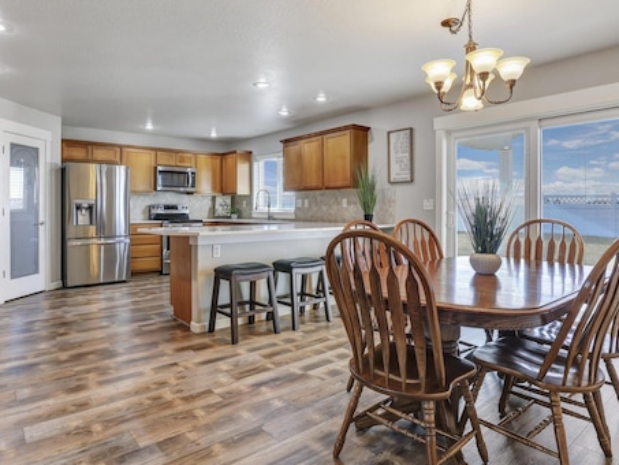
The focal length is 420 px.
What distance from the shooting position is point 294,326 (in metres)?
3.70

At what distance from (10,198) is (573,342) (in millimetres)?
5474

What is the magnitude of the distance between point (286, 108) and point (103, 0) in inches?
116

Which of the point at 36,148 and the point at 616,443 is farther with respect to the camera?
the point at 36,148

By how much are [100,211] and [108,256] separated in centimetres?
64

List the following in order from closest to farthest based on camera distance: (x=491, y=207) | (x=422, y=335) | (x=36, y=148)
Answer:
(x=422, y=335)
(x=491, y=207)
(x=36, y=148)

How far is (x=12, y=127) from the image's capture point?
4.64 m

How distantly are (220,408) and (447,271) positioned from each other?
4.71 ft

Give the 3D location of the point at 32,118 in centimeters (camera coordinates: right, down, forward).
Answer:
(-342, -140, 496)

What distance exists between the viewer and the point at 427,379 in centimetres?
158

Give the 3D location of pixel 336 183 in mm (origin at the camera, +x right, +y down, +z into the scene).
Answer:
(331, -609, 5307)

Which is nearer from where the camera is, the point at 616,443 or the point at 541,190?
the point at 616,443

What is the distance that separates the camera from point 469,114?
4212 mm

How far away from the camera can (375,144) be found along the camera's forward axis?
520 cm

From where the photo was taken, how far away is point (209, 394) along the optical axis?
2.37 metres

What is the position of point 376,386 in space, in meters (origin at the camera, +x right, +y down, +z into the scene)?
(0.24, 0.57, 1.57)

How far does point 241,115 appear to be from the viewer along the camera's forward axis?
556 centimetres

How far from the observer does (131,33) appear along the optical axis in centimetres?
291

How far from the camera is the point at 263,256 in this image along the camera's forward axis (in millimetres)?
4042

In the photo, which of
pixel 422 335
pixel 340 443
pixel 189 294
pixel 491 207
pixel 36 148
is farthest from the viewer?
pixel 36 148

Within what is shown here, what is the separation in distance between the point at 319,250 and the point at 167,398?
101 inches

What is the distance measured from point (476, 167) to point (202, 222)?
4579 millimetres

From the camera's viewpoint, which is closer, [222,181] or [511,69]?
[511,69]
